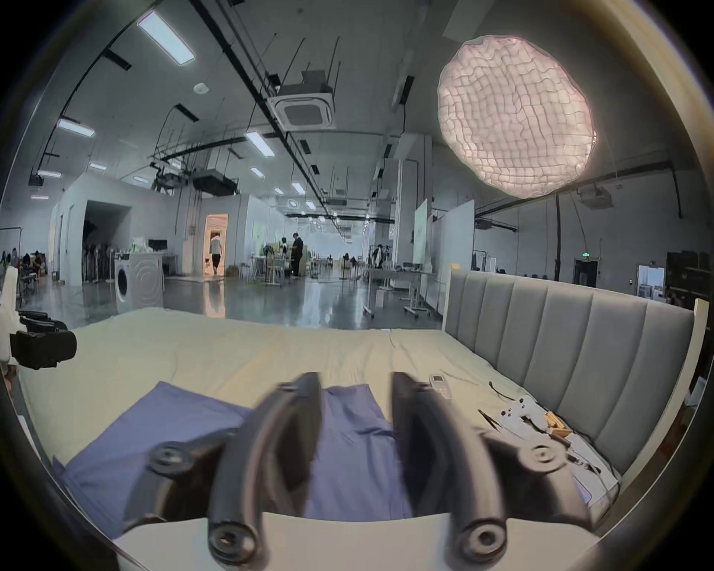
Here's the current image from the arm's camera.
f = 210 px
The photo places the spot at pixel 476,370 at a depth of 2.1 feet.
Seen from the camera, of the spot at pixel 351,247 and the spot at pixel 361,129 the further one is the spot at pixel 351,247.
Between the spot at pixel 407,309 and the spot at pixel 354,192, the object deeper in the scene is the spot at pixel 354,192.
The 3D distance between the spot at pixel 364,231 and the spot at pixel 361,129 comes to 11.2 feet.
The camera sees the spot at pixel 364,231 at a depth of 23.6 feet.
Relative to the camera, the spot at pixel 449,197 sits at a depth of 22.4 feet.
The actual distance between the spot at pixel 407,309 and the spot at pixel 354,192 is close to 18.9 feet.
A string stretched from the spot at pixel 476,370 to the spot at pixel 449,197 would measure 25.2 feet.
